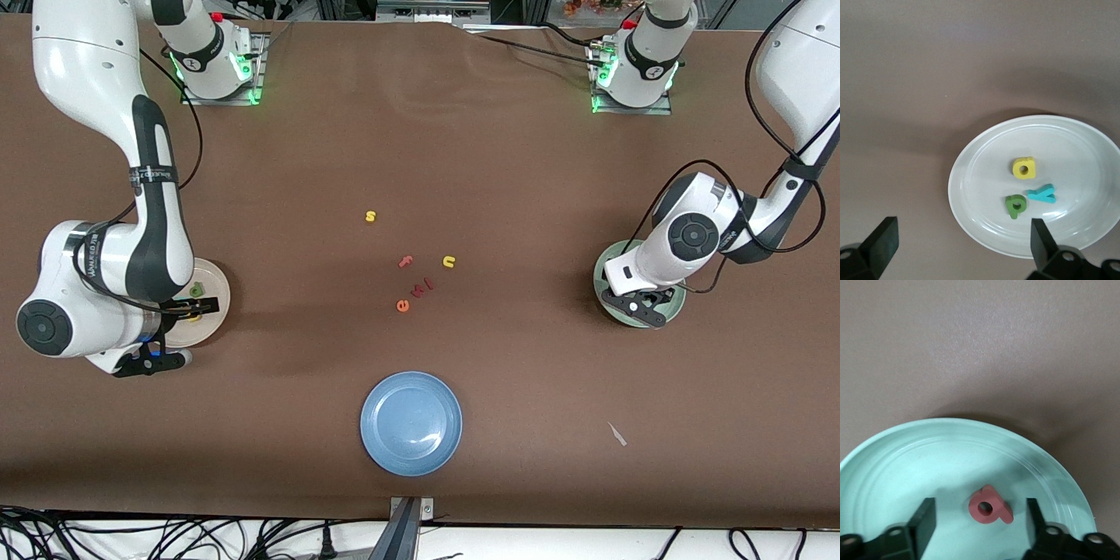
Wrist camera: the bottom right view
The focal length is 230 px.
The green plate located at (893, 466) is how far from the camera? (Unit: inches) I'd say 6.7 in.
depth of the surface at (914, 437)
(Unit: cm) I'd say 15.6 cm.
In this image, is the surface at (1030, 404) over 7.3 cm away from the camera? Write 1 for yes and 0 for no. 1
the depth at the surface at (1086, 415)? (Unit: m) Roughly 0.154 m.
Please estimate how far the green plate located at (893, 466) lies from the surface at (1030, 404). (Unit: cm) I'd say 10.9 cm.
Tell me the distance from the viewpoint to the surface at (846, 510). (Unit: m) That's 0.173 m.
